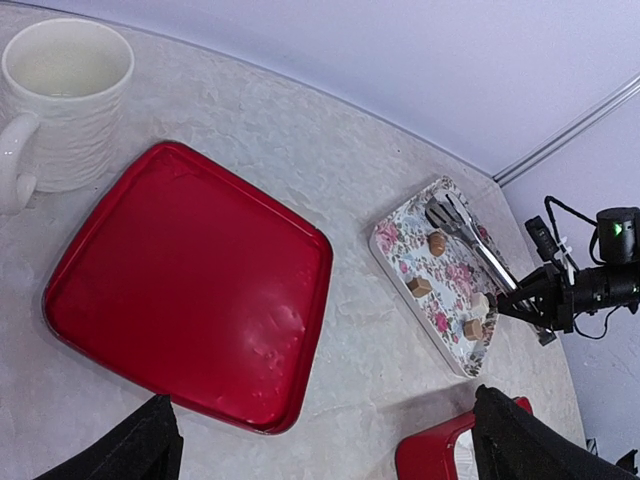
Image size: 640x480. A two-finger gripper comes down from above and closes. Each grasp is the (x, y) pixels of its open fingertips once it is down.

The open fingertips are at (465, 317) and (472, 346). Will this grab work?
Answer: Yes

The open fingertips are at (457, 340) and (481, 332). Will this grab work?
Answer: No

